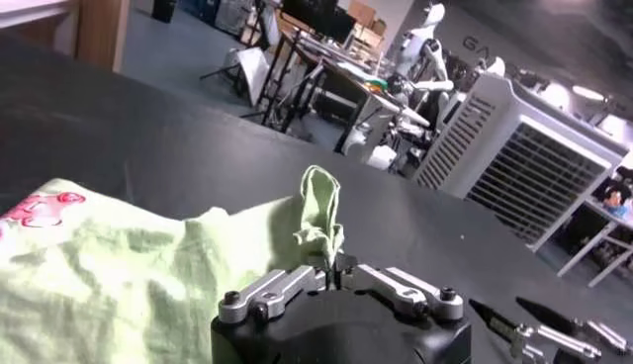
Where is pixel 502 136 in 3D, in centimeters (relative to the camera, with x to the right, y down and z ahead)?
(71.2, -18.1, 123.8)

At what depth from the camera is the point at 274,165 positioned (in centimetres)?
52.3

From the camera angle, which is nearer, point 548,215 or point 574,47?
point 548,215

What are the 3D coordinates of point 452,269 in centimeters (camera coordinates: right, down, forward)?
(21.4, 13.6, 51.2)

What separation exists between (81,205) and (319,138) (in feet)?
9.952

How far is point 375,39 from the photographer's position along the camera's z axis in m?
6.647

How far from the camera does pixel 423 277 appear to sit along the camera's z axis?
1.492 feet

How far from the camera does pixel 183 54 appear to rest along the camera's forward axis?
3.571 meters

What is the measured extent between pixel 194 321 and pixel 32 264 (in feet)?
0.359

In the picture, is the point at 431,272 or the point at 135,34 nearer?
the point at 431,272

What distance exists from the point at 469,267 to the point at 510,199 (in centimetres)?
97.8

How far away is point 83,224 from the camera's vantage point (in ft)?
0.817

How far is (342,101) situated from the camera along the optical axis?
4.022m

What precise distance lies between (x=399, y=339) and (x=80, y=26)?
1.229 meters

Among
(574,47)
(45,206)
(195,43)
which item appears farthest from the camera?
(574,47)

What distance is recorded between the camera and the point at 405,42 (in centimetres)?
272.6

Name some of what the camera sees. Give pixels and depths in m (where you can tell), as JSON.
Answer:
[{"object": "pinched cloth", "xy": [318, 214]}, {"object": "shirt", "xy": [119, 277], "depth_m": 0.229}]

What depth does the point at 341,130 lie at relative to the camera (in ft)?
12.748
